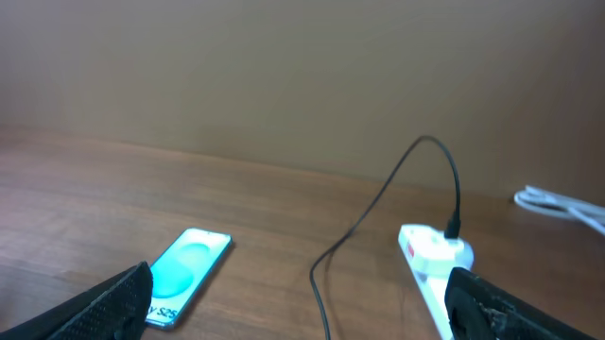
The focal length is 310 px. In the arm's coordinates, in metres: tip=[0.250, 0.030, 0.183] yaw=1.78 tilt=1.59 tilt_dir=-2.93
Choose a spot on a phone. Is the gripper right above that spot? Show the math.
Phone: at (183, 265)
Going straight down, the gripper lands: below the picture
Offset right in the picture ≈ -0.122 m
Offset up in the picture ≈ 0.209 m
Picture right, in the arm's axes = (cos(yaw), sin(yaw)) = (cos(1.78), sin(1.78)) = (-0.208, 0.978)
Picture up, in the arm's axes = (-sin(yaw), cos(yaw)) = (-0.978, -0.208)
Move = offset right · picture right + offset up · picture up = -0.122 · (-0.208, 0.978) + 0.209 · (-0.978, -0.208) = (-0.179, -0.163) m
Target = tip + move = (0.250, 0.030) + (-0.179, -0.163) = (0.071, -0.133) m
Length of the move = √((-0.179)² + (-0.163)²) = 0.242 m
Lined up (within 0.02 m)? 0.242 ≥ 0.02, so no
